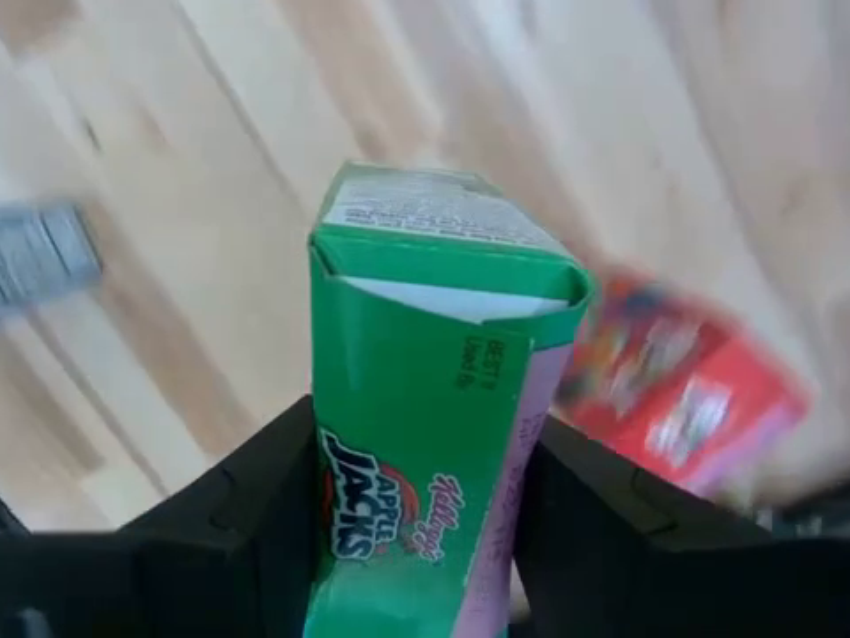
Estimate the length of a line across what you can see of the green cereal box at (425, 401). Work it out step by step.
Real span ≈ 3.1 cm
Opposite edges: (313, 400), (547, 403)
Span in the image = √((547 - 313)² + (403 - 400)²) = 234 px
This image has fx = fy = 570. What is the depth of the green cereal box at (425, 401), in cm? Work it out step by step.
Distance = focal length × real span / span in the image = 570 × 3.1 / 234 = 7.6 cm
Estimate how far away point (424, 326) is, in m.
0.067
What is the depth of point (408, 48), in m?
0.294
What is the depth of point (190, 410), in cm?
35.6
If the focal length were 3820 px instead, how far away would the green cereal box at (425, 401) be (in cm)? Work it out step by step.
Distance = focal length × real span / span in the image = 3820 × 3.1 / 234 = 50.6 cm
